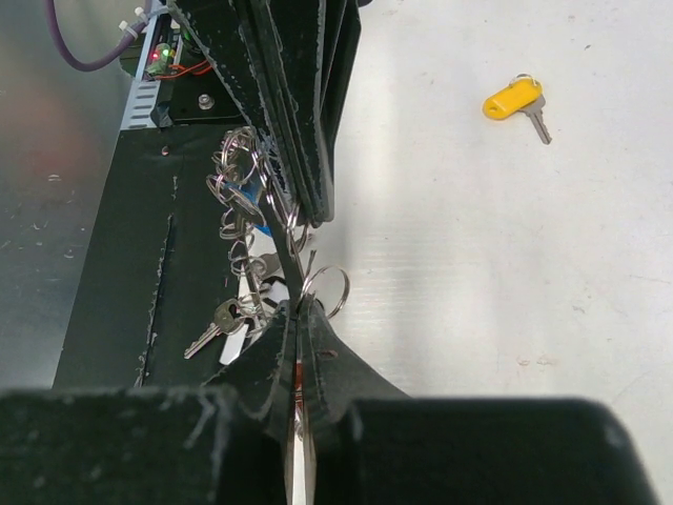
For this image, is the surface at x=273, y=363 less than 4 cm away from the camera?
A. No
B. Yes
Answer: A. No
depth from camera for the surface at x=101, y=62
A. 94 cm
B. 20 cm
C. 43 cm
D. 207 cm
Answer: C. 43 cm
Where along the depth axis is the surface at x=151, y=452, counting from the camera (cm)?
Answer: 3 cm
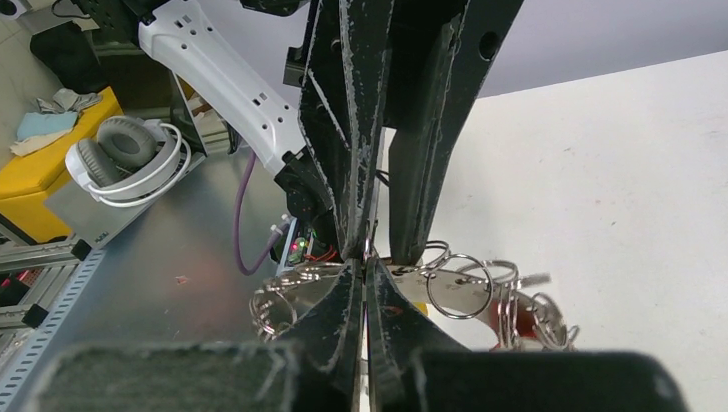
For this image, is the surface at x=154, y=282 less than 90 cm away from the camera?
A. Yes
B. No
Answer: A. Yes
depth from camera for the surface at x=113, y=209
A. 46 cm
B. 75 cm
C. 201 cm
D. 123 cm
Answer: B. 75 cm
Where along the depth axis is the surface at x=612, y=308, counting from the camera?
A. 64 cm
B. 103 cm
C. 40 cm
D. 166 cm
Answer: C. 40 cm
